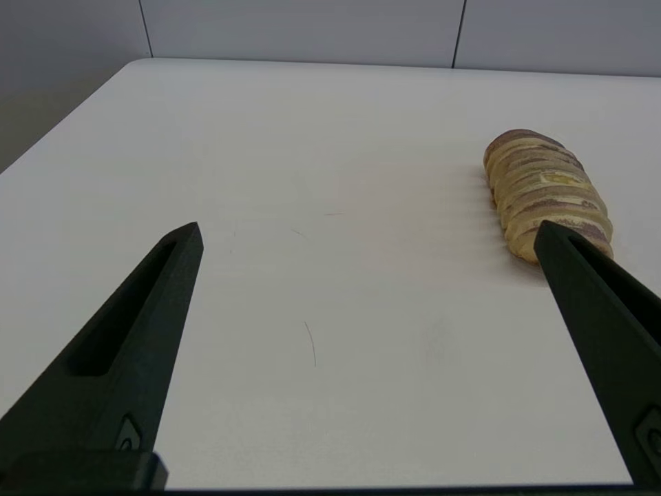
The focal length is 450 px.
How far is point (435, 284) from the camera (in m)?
0.284
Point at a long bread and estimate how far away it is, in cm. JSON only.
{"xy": [545, 191], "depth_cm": 29.3}
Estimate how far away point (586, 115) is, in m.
0.491
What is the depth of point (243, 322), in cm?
25.7
